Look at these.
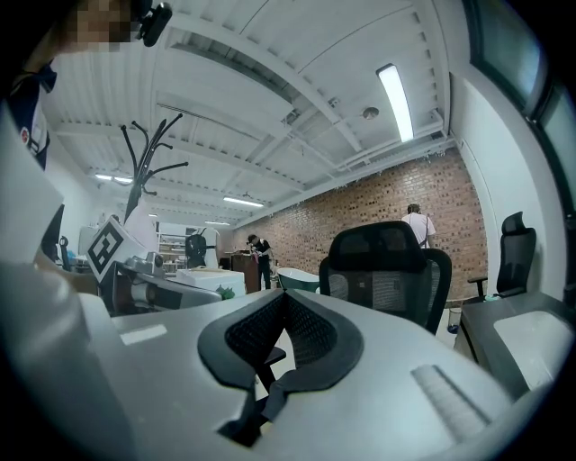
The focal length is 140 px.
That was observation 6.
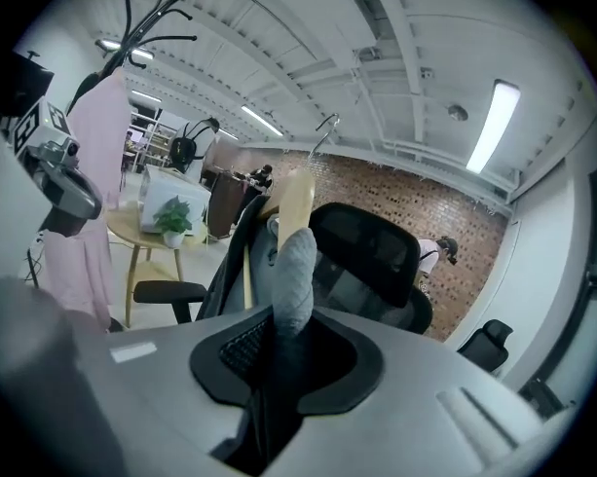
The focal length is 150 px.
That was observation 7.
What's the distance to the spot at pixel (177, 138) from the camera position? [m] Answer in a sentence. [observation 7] Along the camera's viewing axis, the spot at pixel (177, 138) is 1.0 meters out.
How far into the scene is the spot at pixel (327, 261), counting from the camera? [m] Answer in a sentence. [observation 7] From the lens, the spot at pixel (327, 261) is about 0.4 meters away.
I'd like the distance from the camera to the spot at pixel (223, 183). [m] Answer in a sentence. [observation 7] Looking through the camera, the spot at pixel (223, 183) is about 1.7 meters away.
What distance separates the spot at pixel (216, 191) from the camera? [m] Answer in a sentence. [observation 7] The spot at pixel (216, 191) sits 1.8 meters from the camera.
